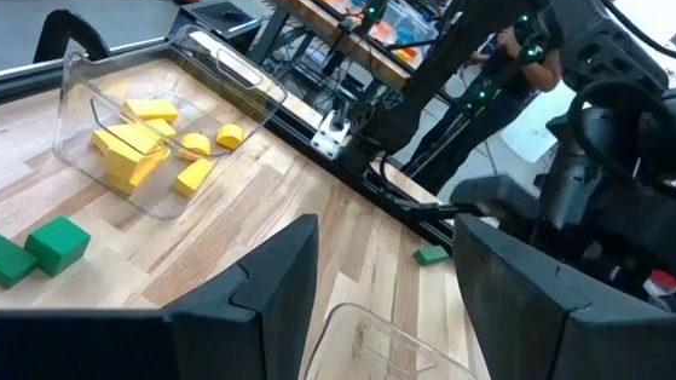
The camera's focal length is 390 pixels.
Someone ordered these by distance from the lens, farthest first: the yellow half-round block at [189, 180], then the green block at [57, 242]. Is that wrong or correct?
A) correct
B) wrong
A)
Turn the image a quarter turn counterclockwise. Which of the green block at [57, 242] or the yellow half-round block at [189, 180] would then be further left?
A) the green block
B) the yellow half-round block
B)
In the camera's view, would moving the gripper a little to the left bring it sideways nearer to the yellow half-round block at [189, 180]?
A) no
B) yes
B)
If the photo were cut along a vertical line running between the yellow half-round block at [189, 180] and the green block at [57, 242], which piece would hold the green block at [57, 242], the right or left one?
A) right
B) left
B)
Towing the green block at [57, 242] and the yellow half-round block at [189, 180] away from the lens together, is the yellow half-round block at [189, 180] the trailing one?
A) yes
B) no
B)
